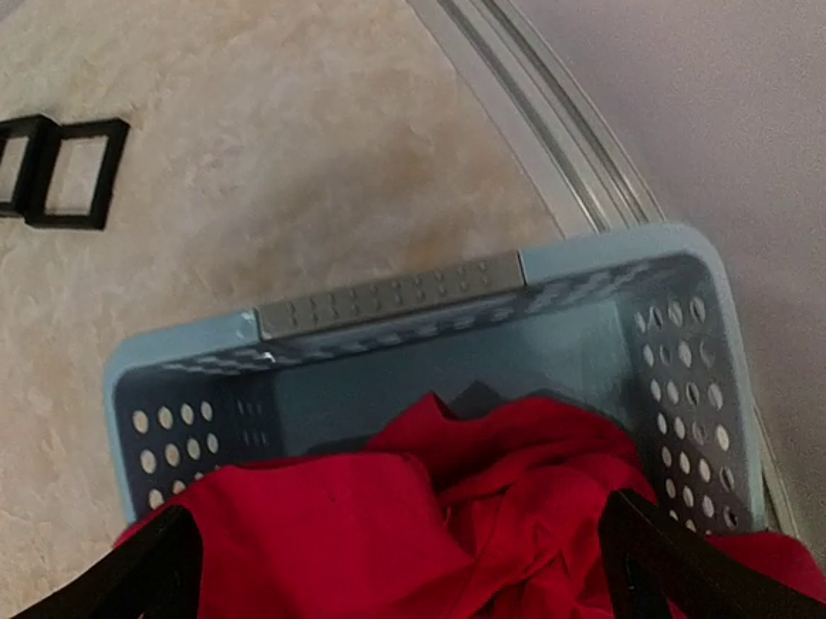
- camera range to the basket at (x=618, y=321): 20 centimeters
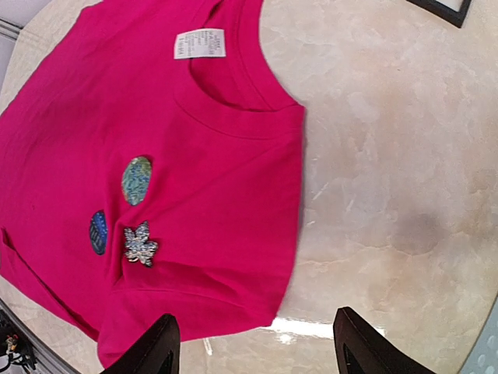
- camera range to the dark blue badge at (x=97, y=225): 23 centimeters
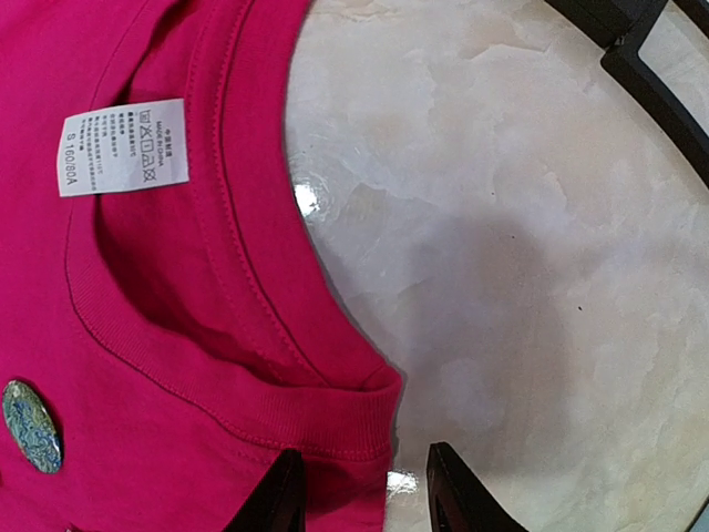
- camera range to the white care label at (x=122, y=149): 9 centimeters
